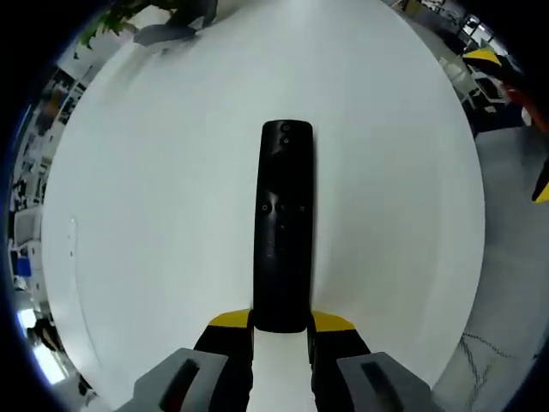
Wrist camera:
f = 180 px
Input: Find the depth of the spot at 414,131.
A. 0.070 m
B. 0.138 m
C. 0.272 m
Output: B
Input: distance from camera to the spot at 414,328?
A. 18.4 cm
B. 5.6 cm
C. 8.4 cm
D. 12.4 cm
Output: D
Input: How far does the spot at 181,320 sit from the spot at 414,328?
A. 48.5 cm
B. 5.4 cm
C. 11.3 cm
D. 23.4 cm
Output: D
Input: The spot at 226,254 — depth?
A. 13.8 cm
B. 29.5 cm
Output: A
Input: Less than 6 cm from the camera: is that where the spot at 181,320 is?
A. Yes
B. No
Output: B
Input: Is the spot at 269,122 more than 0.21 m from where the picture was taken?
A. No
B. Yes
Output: A
